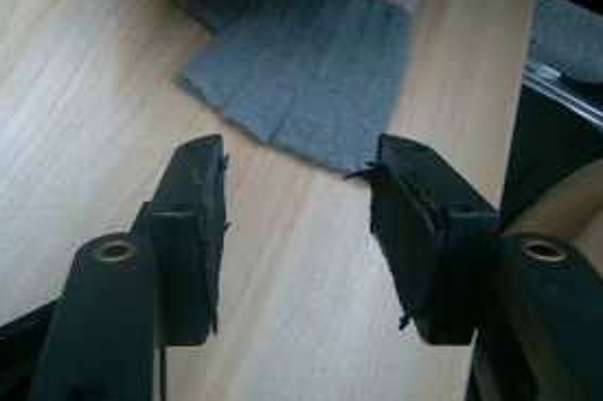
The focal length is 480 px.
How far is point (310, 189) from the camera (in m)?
0.199
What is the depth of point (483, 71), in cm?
25.2
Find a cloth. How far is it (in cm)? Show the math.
Position in the image: (297, 69)
Opposite edges: (182, 5), (404, 65)
Size in the image = √((404 − 182)² + (65 − 5)²) = 230 px
Real size ≈ 11.0 cm
Depth = focal length × real size / size in the image = 480 × 11.0 / 230 = 23.0 cm
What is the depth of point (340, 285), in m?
0.184
